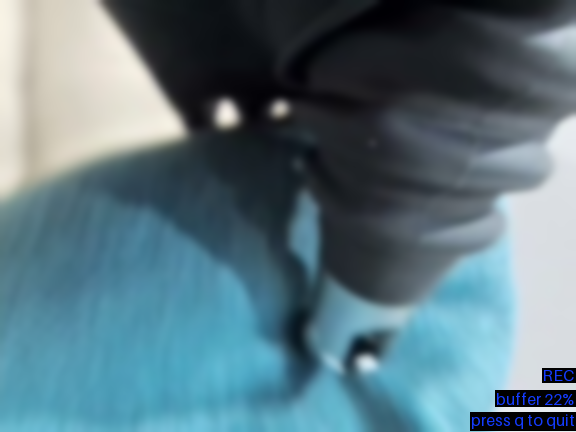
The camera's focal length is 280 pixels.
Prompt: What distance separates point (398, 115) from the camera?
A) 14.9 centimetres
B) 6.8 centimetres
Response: B)

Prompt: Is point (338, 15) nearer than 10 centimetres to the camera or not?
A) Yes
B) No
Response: A)

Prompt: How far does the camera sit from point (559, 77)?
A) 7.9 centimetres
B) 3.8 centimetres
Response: A)

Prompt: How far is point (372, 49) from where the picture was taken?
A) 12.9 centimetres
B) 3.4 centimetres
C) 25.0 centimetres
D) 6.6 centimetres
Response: D)

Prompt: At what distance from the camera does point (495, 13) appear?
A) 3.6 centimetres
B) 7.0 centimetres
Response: B)

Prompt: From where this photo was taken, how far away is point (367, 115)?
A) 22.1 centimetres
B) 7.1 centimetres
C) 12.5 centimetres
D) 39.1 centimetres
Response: B)

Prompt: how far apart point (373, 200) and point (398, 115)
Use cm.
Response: 2.2 centimetres

